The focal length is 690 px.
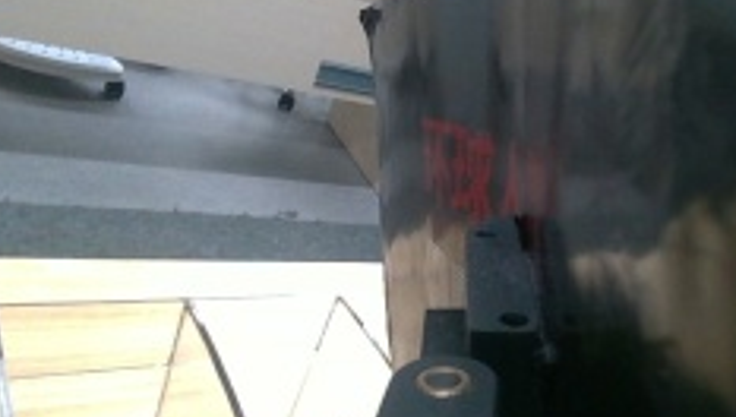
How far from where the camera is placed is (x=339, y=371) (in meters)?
0.356

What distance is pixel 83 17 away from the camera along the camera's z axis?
1.458m

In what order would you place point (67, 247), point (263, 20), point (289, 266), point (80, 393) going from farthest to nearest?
point (263, 20), point (67, 247), point (289, 266), point (80, 393)

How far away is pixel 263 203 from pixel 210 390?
148.1 centimetres

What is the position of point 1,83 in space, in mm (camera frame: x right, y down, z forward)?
(-894, -306, 1838)

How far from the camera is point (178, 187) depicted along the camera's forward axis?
1.691 metres

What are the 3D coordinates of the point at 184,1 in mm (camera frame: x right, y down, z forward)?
(-373, -429, 1501)

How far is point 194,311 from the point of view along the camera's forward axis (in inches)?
12.55

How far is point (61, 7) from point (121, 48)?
0.430 feet

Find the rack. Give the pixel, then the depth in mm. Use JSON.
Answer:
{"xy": [96, 393], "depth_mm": 413}

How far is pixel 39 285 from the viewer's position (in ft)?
1.567

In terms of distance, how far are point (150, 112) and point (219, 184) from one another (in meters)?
0.369

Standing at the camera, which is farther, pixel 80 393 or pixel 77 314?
pixel 80 393

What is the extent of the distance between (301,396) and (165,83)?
1.919m

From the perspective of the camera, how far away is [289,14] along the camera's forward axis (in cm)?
159.2

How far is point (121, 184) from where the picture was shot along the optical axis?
1621mm

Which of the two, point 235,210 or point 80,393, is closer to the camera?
point 80,393

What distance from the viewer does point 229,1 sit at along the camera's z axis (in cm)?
152.9
